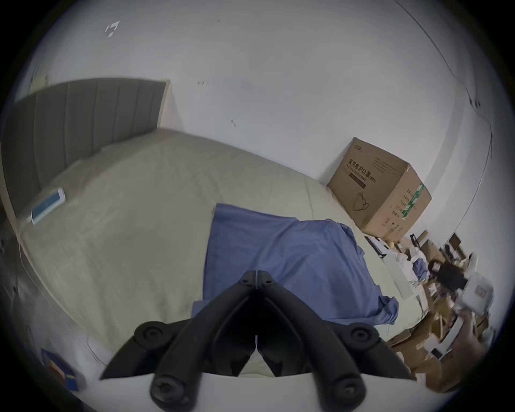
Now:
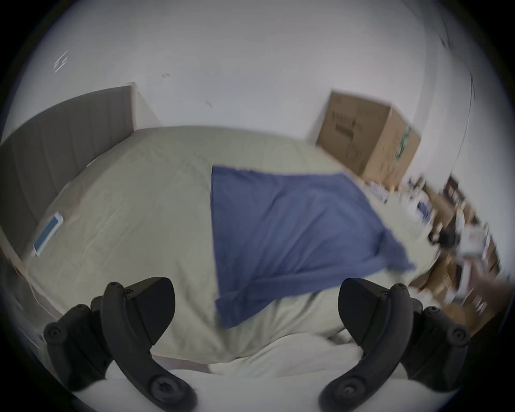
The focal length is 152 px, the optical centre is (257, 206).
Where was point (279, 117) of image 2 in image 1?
[297, 153]
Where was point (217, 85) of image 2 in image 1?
[246, 108]
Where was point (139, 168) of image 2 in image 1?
[149, 171]
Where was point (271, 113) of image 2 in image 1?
[290, 147]
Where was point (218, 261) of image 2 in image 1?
[201, 294]
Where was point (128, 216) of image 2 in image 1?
[126, 220]
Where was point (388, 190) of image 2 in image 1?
[387, 246]
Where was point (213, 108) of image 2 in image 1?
[236, 129]
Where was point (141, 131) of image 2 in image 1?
[162, 131]
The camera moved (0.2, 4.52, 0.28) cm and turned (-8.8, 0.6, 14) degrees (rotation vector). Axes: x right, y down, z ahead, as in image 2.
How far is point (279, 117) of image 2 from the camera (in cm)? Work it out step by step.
Match in image 1: (297, 153)
Lens distortion: too large to triangulate
Depth by eye ≈ 104.3 cm
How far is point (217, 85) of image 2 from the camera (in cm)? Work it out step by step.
Match in image 1: (246, 108)
Lens distortion: too large to triangulate
Depth by eye ≈ 80.8 cm
